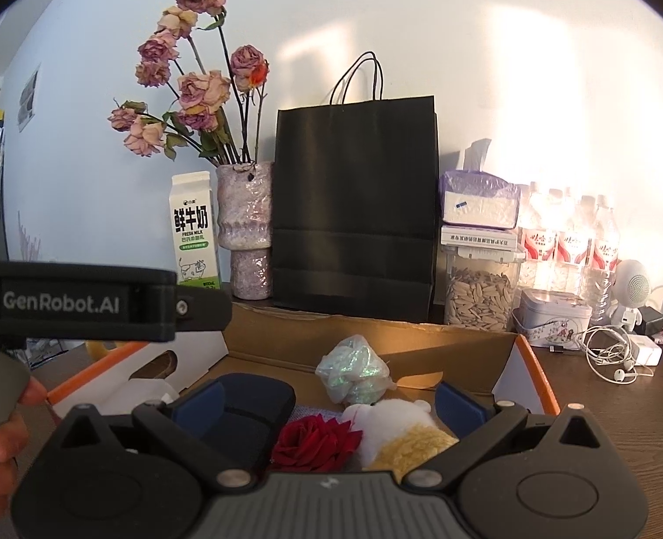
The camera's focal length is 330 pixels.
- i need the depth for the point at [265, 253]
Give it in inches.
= 22.0
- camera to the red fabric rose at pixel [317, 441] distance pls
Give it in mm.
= 164
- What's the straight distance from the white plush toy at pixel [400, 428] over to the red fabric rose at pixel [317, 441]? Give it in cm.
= 4.8
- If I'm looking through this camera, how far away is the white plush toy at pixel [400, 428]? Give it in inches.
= 5.9
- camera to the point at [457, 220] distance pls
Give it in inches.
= 15.3
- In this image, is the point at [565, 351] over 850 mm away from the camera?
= No
